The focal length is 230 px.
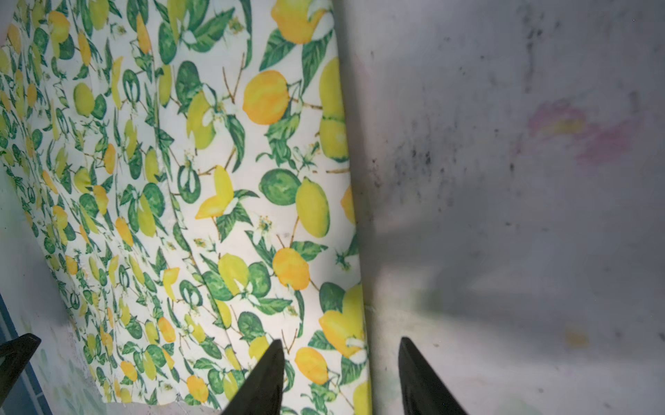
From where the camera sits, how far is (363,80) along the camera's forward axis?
101 millimetres

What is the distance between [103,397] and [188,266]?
0.309 m

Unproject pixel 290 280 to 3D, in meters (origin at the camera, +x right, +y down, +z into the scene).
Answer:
(-0.025, 0.035, 0.130)

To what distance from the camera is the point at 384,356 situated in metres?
0.122

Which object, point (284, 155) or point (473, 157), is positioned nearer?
point (473, 157)

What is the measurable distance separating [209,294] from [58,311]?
0.354 metres

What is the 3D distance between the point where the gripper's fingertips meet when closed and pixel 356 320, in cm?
2.6

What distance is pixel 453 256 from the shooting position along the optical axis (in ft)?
0.326

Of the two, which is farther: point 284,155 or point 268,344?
point 268,344

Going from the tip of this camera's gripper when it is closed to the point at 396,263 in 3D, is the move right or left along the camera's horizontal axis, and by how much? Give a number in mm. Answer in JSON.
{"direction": "right", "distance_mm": 29}

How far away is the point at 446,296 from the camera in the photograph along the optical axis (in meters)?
0.104

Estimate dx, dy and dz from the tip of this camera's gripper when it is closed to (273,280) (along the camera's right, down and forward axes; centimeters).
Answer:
(-3.6, -1.5, 4.0)

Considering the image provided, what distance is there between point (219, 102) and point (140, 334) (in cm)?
23.3

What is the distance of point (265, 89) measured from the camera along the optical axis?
0.361 feet

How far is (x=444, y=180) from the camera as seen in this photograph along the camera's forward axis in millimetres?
96

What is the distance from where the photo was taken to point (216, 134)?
12.7cm

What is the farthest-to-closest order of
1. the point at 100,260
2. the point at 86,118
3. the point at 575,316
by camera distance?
1. the point at 100,260
2. the point at 86,118
3. the point at 575,316

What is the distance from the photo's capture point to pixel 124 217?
0.191 metres

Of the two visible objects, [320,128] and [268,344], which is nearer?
[320,128]

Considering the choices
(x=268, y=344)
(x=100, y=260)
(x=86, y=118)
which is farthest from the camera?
(x=100, y=260)

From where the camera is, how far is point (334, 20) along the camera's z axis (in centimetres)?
10.2

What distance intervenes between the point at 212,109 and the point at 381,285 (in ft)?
0.406

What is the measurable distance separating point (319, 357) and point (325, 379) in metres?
0.013

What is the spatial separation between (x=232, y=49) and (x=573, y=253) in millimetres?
163

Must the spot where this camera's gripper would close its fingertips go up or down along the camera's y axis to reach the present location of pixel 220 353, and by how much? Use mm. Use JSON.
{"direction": "down", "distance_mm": 47}

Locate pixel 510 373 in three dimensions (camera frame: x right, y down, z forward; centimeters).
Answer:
(7.4, 6.3, 9.8)

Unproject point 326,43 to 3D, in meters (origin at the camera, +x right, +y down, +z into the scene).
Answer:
(-0.003, -0.066, 0.097)
